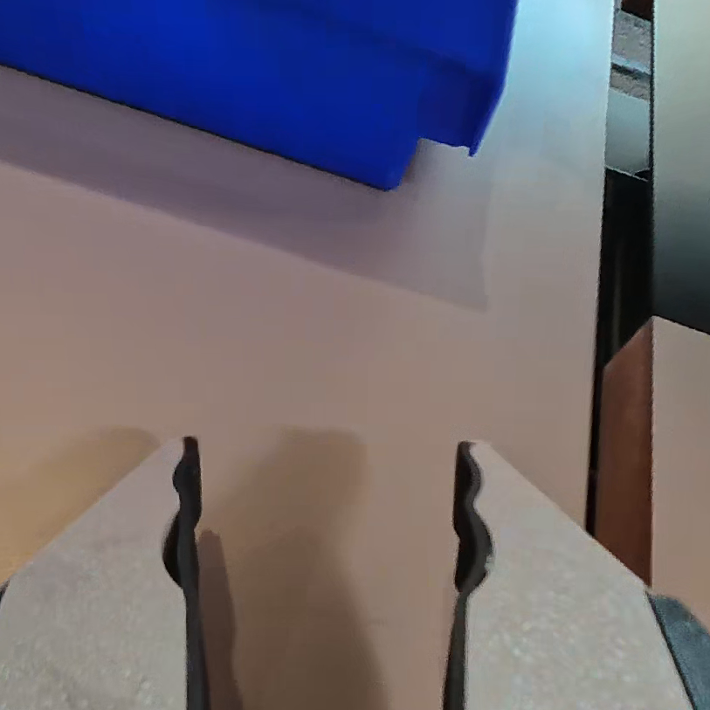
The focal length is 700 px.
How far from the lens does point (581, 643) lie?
80mm

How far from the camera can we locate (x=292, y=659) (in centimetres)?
15.3

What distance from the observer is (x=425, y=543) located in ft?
0.591

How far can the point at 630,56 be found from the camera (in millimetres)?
384

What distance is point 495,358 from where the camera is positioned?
226mm

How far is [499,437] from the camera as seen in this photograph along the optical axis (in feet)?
0.681

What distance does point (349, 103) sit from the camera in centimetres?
23.5
